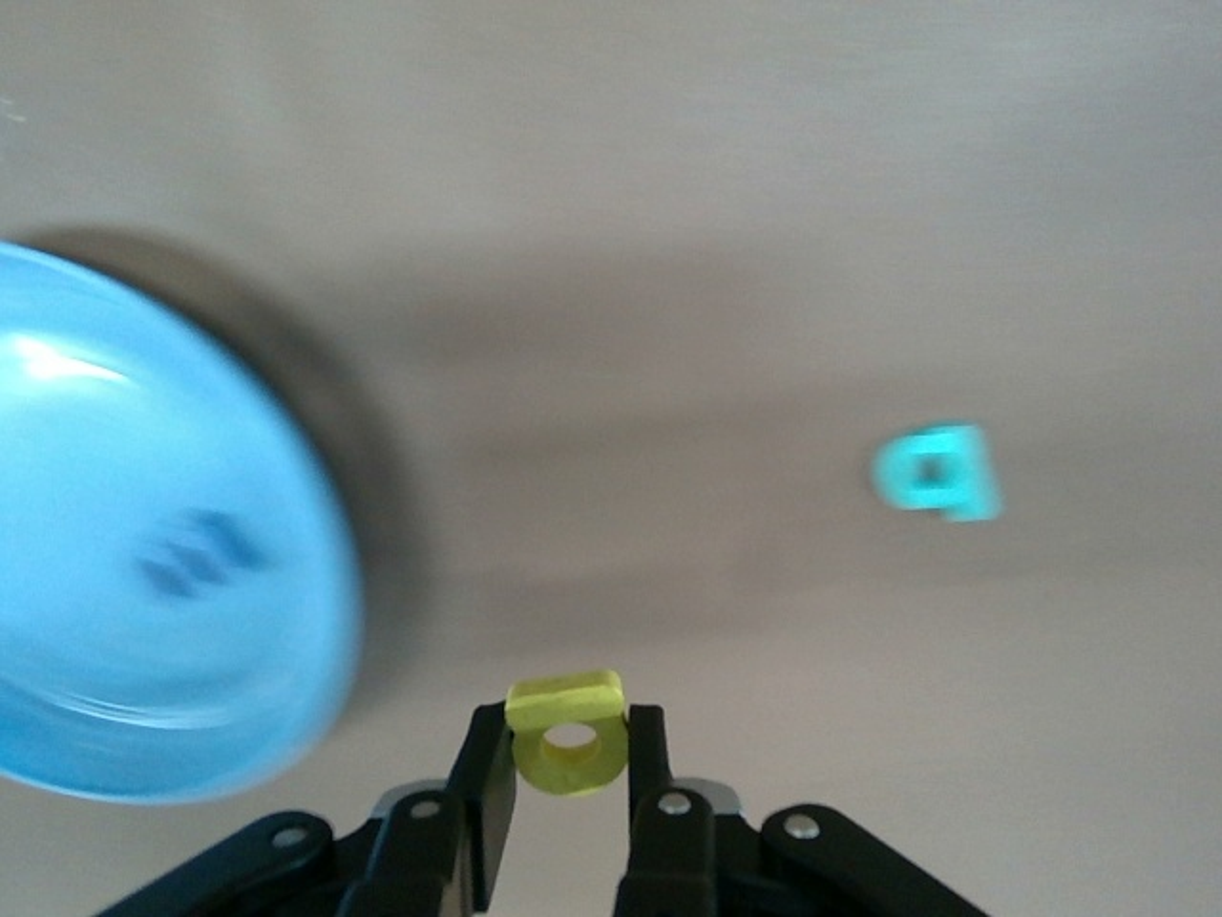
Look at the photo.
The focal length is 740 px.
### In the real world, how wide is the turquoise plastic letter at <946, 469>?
0.035 meters or so.

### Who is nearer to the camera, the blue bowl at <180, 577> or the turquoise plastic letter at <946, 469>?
That's the turquoise plastic letter.

